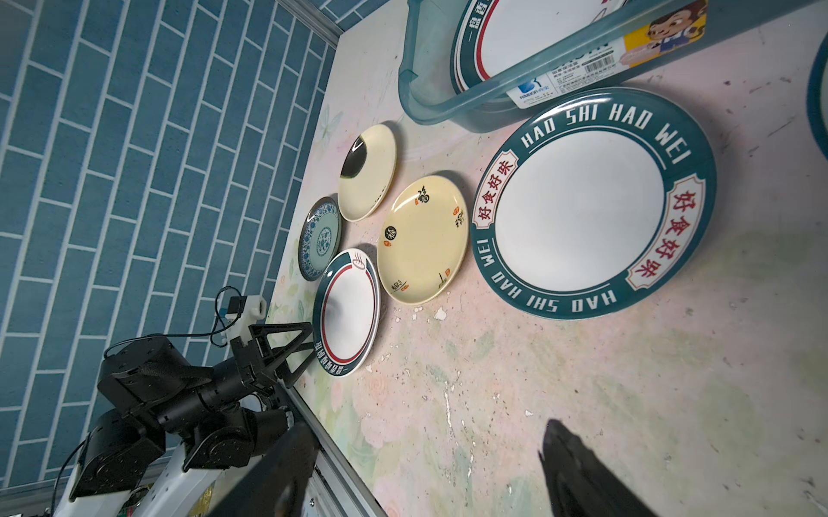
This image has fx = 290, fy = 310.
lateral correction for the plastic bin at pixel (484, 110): right
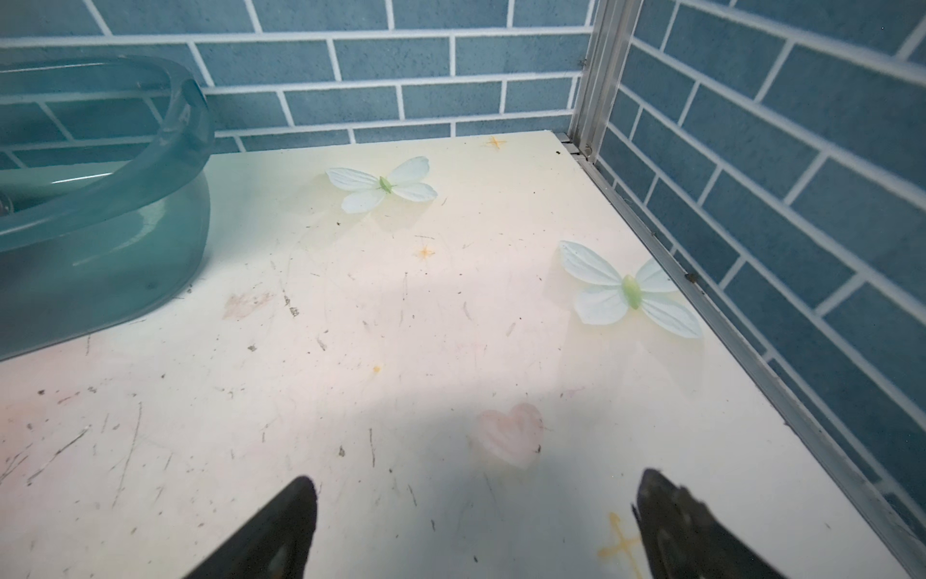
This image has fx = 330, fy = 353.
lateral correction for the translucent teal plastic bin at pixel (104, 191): left
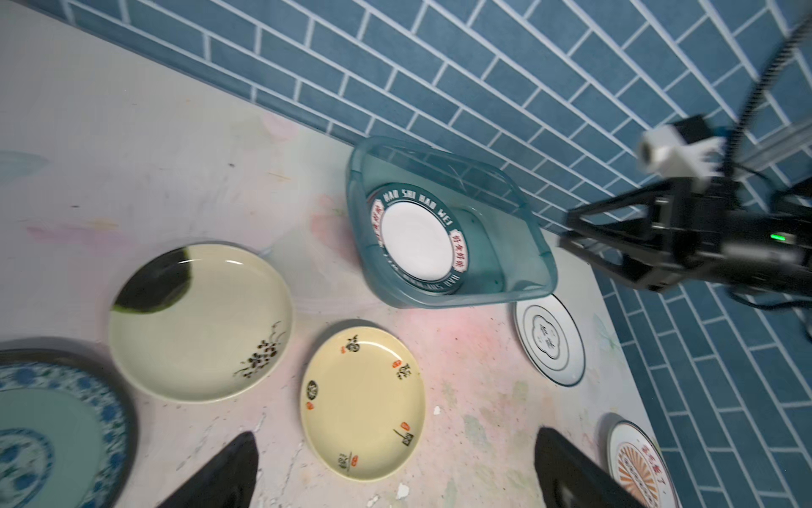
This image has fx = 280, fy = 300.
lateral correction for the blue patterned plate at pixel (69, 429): left
